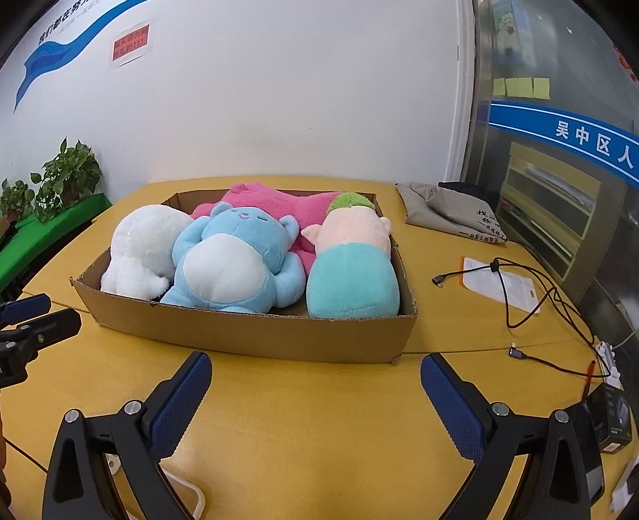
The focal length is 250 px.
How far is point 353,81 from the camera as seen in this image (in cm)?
74.2

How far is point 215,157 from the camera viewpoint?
2.990 ft

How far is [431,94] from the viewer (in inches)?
29.02

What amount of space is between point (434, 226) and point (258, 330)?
527 millimetres

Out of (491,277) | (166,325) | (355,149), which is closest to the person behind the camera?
(166,325)

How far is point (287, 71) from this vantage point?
729 mm

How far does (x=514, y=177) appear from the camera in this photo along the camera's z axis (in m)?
0.641

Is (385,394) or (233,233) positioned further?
(233,233)

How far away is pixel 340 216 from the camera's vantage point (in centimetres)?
29.8

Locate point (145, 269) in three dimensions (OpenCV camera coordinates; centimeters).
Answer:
(-23.0, 0.9, 27.9)

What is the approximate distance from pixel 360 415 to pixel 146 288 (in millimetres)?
295

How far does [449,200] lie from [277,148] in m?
0.634

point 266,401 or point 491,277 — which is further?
point 491,277

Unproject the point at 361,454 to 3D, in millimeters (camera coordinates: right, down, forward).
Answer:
(39, 175, 180)

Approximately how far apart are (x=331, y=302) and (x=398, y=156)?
33.03 inches

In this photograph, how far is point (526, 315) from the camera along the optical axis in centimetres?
33.7

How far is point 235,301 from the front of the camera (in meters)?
0.259

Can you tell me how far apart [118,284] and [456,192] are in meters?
0.866

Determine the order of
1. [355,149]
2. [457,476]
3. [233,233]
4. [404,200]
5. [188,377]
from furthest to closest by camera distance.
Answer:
[355,149], [404,200], [233,233], [457,476], [188,377]

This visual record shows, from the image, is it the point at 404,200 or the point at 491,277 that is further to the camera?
the point at 404,200

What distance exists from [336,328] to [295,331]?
0.039 metres

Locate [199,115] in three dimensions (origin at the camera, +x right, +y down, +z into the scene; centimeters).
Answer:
(-47.0, -58.3, 81.0)

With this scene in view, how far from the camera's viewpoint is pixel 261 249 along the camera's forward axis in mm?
298
